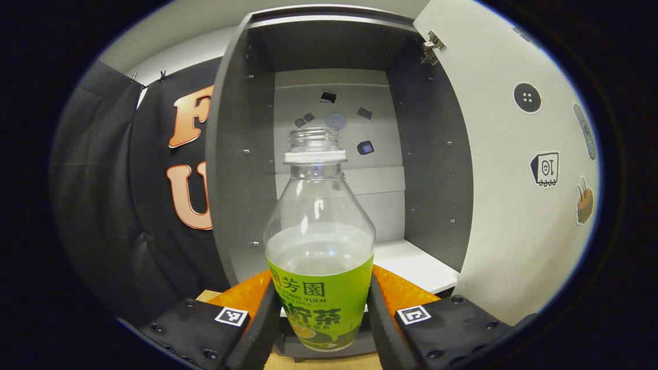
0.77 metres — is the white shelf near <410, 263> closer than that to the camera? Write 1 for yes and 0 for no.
1

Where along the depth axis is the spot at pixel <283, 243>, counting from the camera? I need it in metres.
around 0.084 metres

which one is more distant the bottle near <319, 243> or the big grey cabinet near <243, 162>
the big grey cabinet

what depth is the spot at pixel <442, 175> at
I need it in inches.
around 12.2 inches

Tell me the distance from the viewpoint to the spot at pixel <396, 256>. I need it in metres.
around 0.370 metres

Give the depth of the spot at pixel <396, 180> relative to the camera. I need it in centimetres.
around 47.4 centimetres

